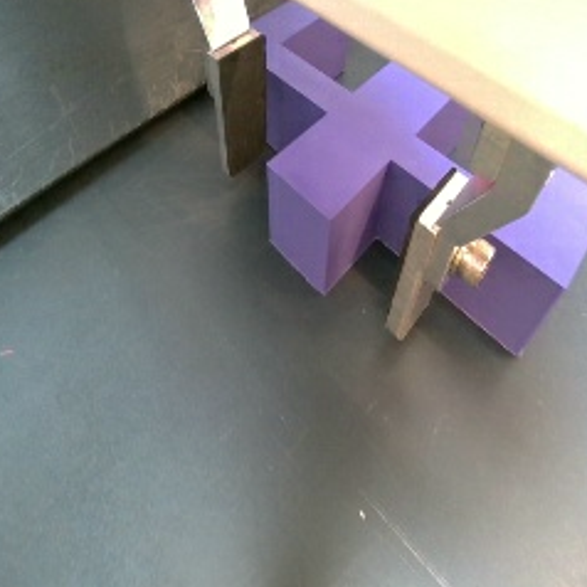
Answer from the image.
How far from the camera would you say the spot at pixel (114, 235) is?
I'd estimate 16.1 cm.
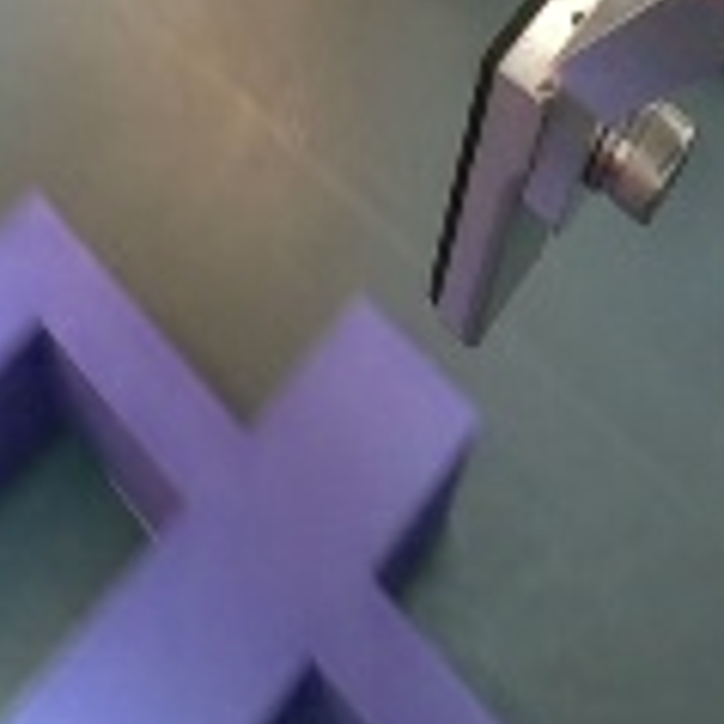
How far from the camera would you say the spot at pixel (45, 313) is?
I'd estimate 18.4 cm.
